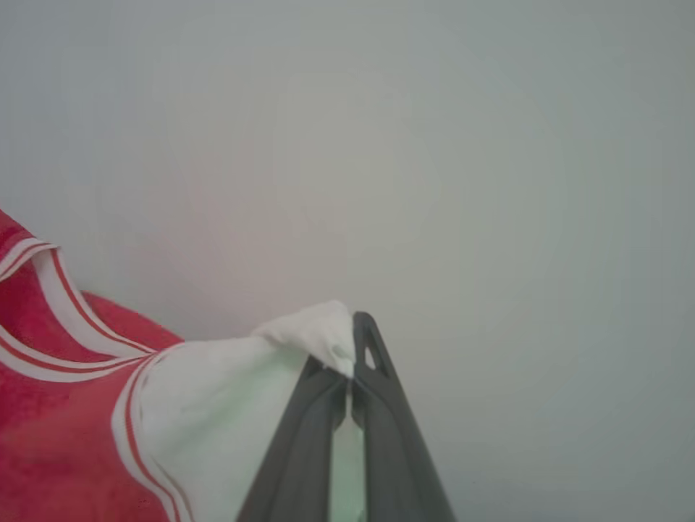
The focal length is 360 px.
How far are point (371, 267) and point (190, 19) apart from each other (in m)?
0.221

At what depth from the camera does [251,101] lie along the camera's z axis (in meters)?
0.260

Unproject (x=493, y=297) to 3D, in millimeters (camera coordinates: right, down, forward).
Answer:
(108, 27, 268)

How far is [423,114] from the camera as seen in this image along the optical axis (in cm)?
23.9

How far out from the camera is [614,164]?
0.751 ft

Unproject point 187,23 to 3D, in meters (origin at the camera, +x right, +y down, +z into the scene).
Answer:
(-0.114, -0.169, 0.251)

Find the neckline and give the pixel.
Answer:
[20,312]

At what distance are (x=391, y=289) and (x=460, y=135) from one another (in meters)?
0.122

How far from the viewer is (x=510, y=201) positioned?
0.796 ft

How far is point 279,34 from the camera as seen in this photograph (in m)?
0.241

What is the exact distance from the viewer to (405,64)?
0.239 meters

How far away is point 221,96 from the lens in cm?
26.3

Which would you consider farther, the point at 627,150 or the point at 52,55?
the point at 52,55

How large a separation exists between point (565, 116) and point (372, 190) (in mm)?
134

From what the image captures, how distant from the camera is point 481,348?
28.9 centimetres

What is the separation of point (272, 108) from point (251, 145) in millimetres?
33

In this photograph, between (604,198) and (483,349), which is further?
(483,349)
